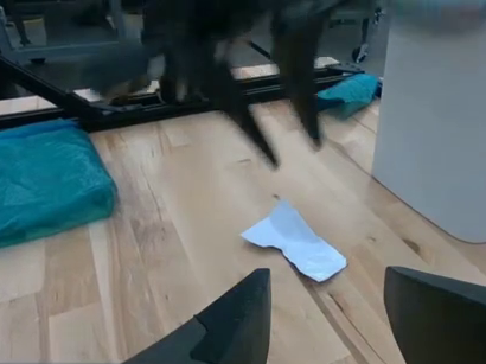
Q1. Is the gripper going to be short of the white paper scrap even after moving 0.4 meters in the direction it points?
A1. no

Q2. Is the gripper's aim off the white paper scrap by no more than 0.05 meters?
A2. no

